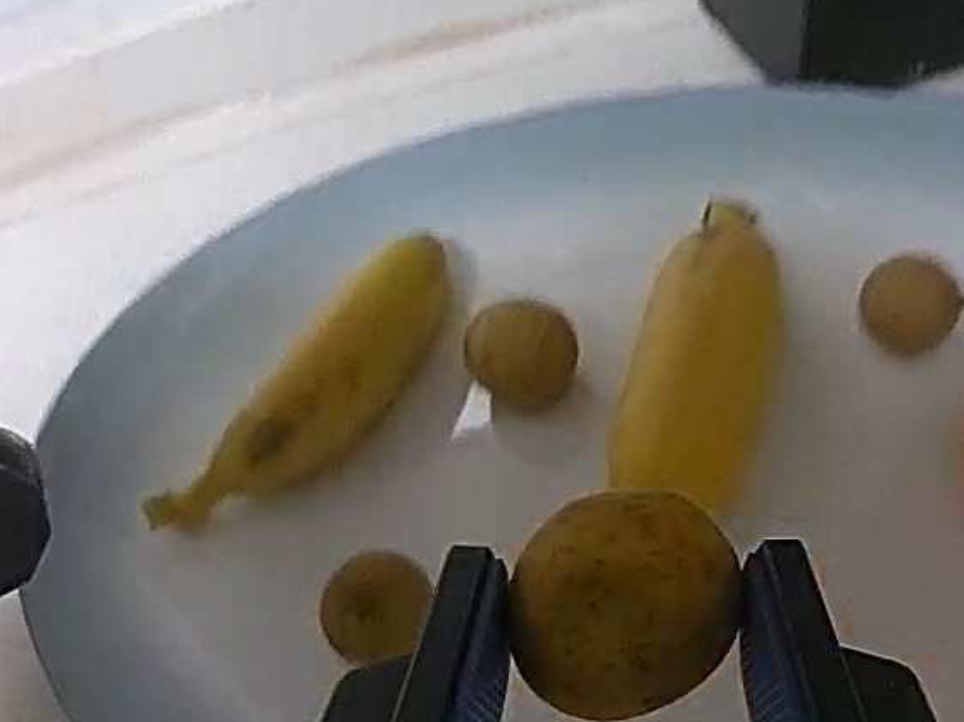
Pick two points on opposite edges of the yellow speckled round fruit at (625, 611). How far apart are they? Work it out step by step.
Real size ≈ 2.6 cm
Edges: (625, 491), (625, 721)
Size in the image = 721 − 491 = 230 px
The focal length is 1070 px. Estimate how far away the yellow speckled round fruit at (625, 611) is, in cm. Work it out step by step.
Depth = focal length × real size ÷ size in the image = 1070 × 2.6 ÷ 230 = 12.1 cm
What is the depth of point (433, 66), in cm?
38.4
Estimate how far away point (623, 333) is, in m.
0.26
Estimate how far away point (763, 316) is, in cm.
23.4
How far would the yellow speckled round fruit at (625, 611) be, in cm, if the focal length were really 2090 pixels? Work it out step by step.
Depth = focal length × real size ÷ size in the image = 2090 × 2.6 ÷ 230 = 23.6 cm
